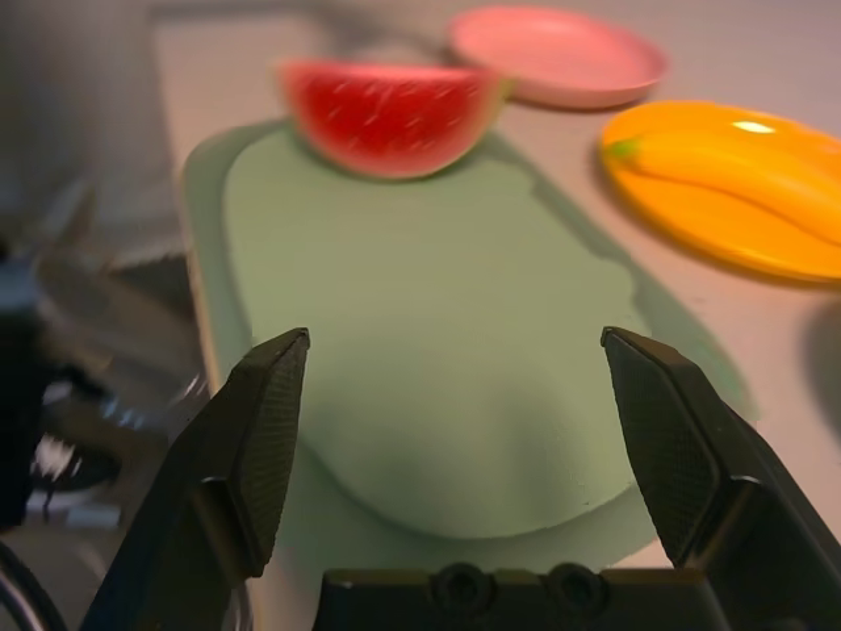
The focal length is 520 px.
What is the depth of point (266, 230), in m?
0.279
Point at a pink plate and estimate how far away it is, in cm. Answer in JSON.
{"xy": [568, 59], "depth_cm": 45.3}
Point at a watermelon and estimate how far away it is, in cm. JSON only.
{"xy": [384, 121], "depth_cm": 29.4}
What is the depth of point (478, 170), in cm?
33.0
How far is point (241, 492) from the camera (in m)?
0.081
